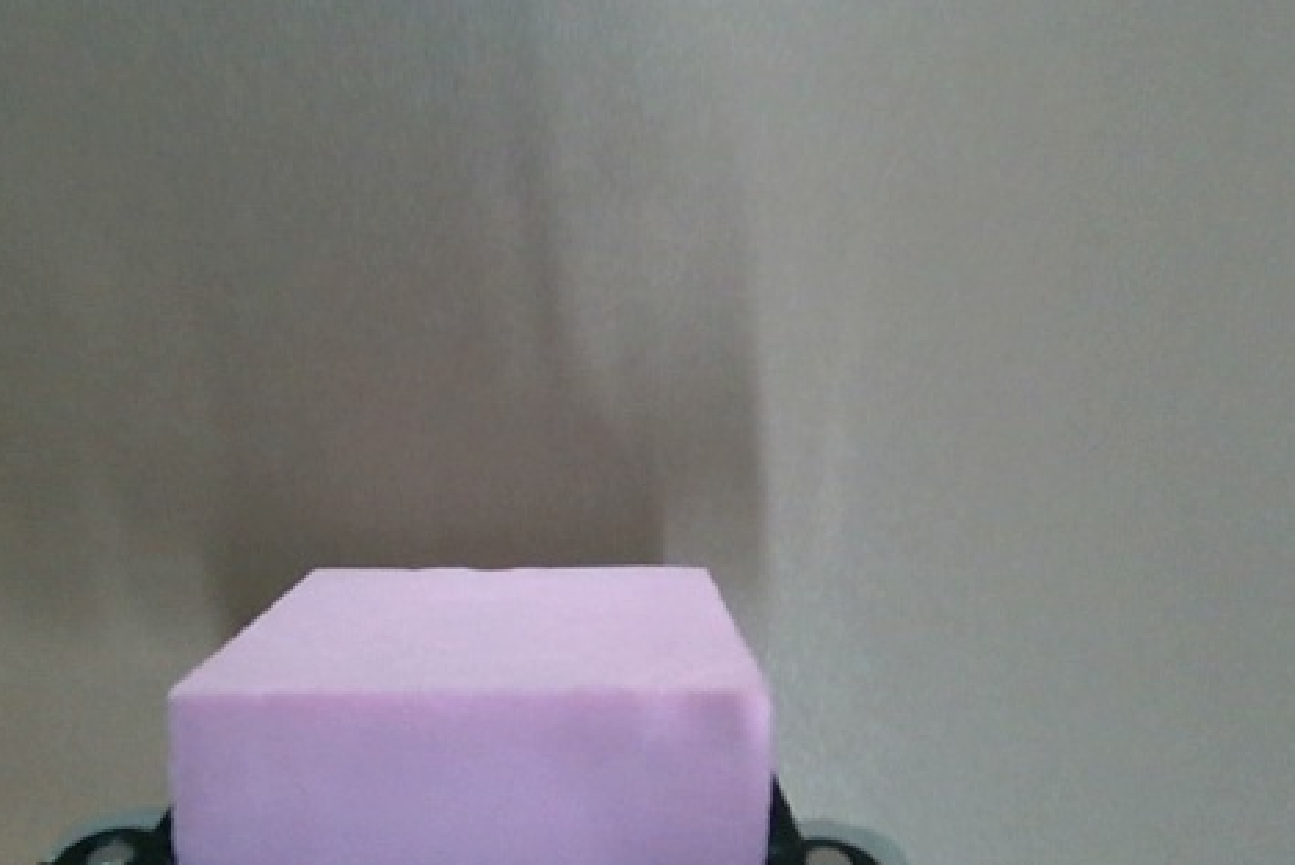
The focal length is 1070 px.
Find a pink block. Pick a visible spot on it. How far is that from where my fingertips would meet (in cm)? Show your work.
Where the fingertips would meet: pixel (499, 792), depth ≈ 16.4 cm
Pink block: pixel (468, 797), depth ≈ 10.7 cm
Ahead = object depth - fingertip depth = 10.7 - 16.4 = -5.7 cm
Right of the fingertips ≈ 0.0 cm
Down from the fingertips ≈ -2.1 cm
Straight-line distance = √(ahead² + right² + down²) = √((-5.7)² + 0.0² + (-2.1)²) = 6.1 cm
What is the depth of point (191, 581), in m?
0.181
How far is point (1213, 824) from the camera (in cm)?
19.6
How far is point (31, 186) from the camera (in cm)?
17.5
